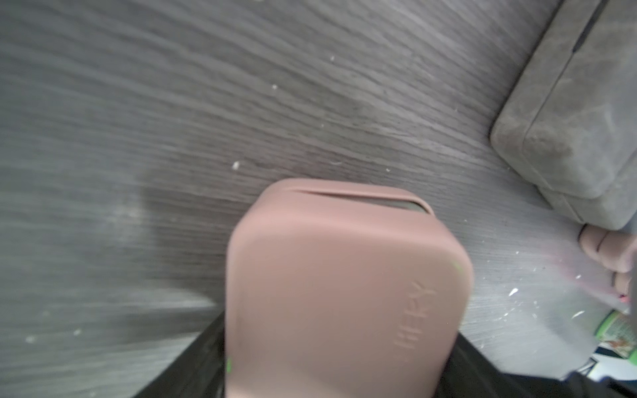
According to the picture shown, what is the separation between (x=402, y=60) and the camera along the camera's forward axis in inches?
3.31

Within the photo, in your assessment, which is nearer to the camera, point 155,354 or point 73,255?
point 73,255

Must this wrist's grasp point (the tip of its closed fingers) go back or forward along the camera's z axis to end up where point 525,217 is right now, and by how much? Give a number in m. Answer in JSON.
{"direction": "forward", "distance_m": 0.066}

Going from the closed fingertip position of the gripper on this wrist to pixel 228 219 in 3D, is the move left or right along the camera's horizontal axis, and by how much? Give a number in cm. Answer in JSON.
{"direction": "left", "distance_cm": 3.4}

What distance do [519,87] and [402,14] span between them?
0.240 feet

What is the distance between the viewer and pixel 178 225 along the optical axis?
75 millimetres

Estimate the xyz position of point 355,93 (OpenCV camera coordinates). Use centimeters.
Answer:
(1.2, -3.4, 8.2)

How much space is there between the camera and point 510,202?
0.481 ft

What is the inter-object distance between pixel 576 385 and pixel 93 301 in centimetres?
18.1

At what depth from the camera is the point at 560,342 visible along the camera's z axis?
33.0 centimetres

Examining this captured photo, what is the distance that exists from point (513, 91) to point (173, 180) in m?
0.15

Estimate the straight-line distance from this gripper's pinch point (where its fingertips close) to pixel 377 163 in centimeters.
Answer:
6.6

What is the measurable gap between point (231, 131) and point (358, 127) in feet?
0.15

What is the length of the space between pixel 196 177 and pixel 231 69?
33mm

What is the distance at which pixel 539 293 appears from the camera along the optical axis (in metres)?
0.23

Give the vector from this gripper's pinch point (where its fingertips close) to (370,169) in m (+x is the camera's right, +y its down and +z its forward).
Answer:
(0.020, -0.059, 0.000)

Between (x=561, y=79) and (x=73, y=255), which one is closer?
(x=73, y=255)

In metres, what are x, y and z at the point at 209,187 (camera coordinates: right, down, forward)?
(-0.038, -0.001, 0.074)

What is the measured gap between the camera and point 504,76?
10.7 cm

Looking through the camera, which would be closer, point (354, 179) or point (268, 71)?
point (268, 71)

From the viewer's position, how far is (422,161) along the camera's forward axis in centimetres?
10.5

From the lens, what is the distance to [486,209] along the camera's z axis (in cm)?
13.8

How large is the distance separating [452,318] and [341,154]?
0.06 meters

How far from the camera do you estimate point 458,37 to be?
0.295 ft

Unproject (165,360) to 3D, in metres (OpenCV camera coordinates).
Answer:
(-0.064, 0.064, 0.090)
